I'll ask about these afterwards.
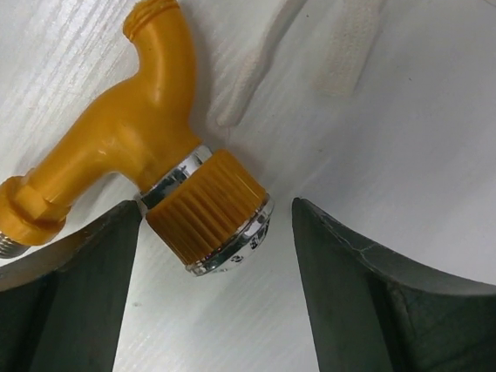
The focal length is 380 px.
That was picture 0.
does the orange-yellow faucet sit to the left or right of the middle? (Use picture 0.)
Left
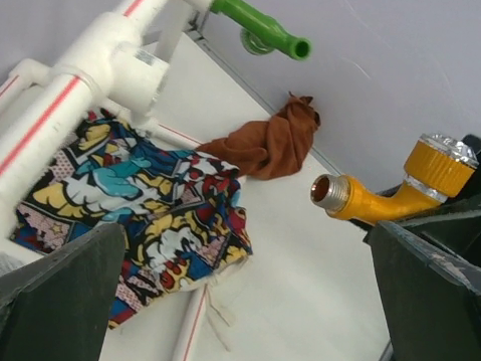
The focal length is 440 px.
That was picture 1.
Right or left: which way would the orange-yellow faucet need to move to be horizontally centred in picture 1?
Left
